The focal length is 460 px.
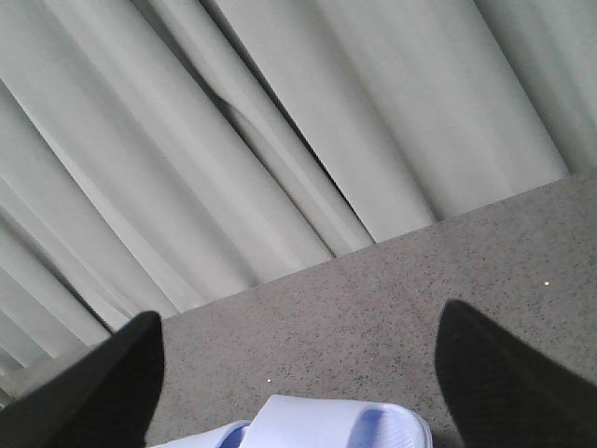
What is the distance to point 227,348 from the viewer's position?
0.674 metres

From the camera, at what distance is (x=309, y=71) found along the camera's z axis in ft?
1.857

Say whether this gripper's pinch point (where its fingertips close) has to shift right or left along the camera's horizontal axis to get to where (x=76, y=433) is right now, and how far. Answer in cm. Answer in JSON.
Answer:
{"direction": "left", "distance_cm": 3.6}

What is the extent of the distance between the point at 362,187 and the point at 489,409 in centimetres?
54.6

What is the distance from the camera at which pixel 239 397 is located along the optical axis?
1.825ft

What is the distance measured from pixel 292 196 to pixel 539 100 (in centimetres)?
34.8

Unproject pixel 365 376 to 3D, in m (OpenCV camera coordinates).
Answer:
(0.063, 0.163, 0.459)

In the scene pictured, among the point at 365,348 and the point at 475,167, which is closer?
the point at 365,348

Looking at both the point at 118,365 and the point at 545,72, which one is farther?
the point at 545,72

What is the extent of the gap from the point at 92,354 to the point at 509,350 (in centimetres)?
8.1

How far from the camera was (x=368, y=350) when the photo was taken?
488 millimetres

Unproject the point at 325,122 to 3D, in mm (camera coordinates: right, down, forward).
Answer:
(30, -119, 592)

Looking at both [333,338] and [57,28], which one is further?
[57,28]

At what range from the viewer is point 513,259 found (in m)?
0.476

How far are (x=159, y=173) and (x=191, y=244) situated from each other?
13.3cm

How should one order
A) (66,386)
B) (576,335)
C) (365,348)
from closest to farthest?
(66,386) < (576,335) < (365,348)

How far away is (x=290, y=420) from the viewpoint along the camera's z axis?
330 millimetres

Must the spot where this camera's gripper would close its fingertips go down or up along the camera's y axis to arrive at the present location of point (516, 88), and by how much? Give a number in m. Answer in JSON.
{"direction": "up", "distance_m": 0.172}

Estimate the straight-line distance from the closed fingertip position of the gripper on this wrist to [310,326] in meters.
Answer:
0.491

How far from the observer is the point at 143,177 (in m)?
0.748

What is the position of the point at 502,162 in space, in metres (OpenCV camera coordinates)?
(0.242, -0.062, 0.555)

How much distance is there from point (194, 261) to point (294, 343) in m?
0.299

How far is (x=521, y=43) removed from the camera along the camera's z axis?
0.499m

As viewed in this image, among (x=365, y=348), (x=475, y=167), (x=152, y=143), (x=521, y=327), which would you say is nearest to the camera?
(x=521, y=327)

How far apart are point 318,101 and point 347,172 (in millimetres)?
104

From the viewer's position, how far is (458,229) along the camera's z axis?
1.906 ft

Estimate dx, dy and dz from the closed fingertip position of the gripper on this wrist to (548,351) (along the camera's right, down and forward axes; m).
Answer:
(0.194, 0.076, 0.246)
